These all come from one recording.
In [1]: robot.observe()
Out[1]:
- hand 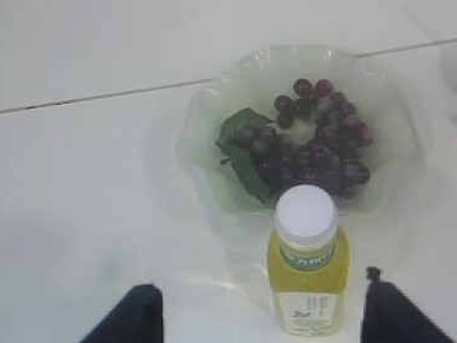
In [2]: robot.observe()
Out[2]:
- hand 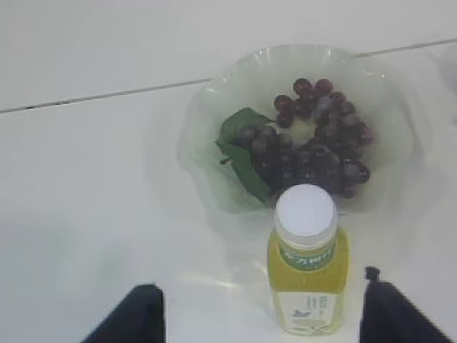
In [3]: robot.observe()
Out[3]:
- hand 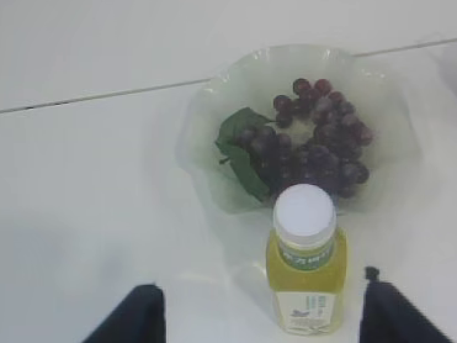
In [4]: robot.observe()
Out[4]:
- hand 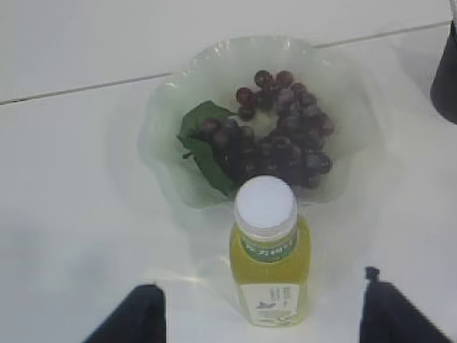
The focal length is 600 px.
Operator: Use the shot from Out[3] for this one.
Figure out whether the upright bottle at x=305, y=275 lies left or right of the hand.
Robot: right
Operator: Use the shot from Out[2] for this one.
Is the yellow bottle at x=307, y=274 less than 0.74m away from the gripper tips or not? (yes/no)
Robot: yes
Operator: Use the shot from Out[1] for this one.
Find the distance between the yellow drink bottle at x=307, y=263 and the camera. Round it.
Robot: 0.42m
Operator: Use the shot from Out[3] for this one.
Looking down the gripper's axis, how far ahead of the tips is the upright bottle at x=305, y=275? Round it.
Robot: 0.28m
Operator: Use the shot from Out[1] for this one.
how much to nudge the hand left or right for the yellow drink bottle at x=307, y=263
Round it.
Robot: right 0.03m
